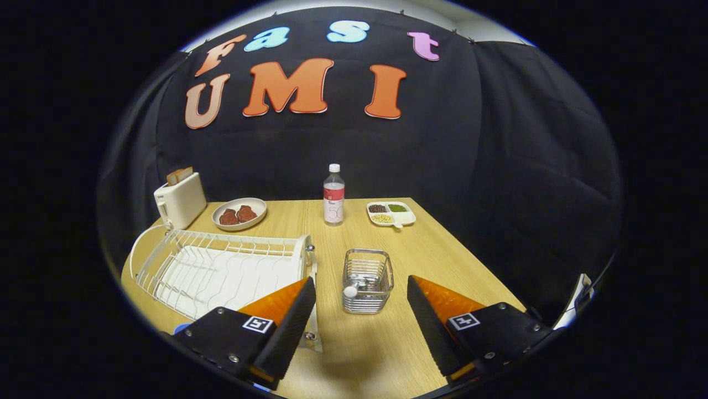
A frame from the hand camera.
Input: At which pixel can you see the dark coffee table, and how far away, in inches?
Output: no dark coffee table in this image
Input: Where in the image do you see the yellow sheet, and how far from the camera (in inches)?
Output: not visible
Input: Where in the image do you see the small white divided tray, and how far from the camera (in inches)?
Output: column 391, row 214, 22.3 in
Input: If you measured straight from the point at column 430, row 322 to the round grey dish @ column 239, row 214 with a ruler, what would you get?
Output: 23.3 in
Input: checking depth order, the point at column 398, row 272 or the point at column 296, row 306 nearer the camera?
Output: the point at column 296, row 306
